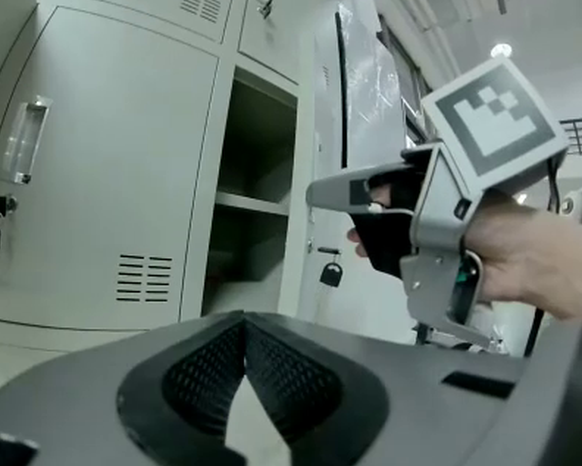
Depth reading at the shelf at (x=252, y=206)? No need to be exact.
Estimated at 37 centimeters.
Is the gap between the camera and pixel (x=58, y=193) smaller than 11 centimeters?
No.
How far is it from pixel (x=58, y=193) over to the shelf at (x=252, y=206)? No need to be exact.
The distance is about 29 centimeters.
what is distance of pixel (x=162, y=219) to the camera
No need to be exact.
About 25 centimeters.
